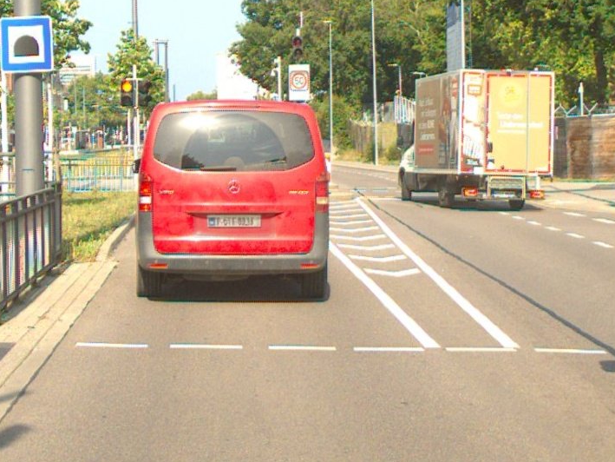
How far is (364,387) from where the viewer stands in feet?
29.3

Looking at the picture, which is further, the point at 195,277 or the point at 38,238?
the point at 38,238

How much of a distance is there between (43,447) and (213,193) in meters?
5.77

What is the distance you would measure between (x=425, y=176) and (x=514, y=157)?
4413 mm

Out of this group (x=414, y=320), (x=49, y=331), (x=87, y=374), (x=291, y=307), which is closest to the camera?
(x=87, y=374)

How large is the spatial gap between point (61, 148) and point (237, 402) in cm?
2743

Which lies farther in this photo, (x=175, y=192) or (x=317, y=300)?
(x=317, y=300)

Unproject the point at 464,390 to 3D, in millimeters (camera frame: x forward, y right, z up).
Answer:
(8881, 978, -946)

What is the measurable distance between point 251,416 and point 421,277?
7.84m

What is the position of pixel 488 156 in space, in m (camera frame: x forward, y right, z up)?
(31.09, 4.00, 1.56)

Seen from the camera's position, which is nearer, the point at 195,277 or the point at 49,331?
the point at 49,331

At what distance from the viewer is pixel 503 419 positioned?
8035 mm

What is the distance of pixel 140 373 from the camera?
9.25 metres

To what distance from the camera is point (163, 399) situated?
8.46 meters

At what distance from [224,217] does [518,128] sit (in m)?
19.4

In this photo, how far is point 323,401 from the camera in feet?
27.6

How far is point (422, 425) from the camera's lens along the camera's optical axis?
7922mm

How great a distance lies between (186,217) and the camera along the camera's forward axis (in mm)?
12656

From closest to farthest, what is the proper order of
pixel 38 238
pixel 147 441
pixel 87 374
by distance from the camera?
pixel 147 441 < pixel 87 374 < pixel 38 238

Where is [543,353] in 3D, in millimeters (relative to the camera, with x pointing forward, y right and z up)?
(10471, 1736, -851)

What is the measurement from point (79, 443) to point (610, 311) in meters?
6.97

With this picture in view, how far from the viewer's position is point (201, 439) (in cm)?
728

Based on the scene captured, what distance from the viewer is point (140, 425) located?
25.0 ft
